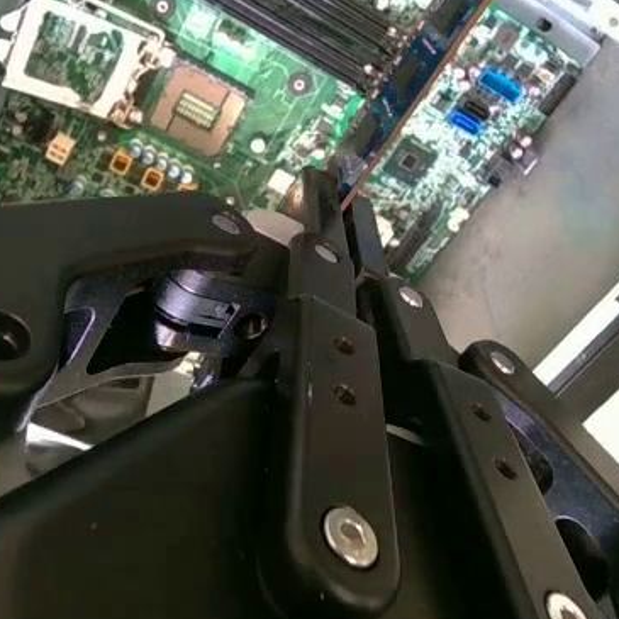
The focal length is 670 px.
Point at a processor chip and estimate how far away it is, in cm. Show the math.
Pixel: (197, 109)
Edges: (164, 92), (233, 127)
Apparent size = √((233 - 164)² + (127 - 92)²) = 77 px
Actual size ≈ 3.9 cm
Depth = focal length × actual size / apparent size = 670 × 3.9 / 77 = 33.9 cm
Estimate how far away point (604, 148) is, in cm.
29.8
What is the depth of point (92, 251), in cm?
8.8
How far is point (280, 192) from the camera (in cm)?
36.7
